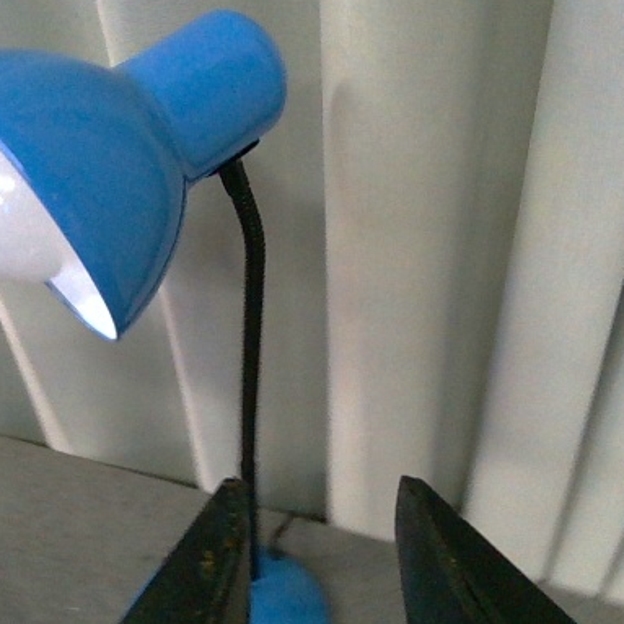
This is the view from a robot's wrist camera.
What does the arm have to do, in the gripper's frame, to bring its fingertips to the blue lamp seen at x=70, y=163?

Should be 2.3 inches left, 1.0 inches up and 3.9 inches forward.

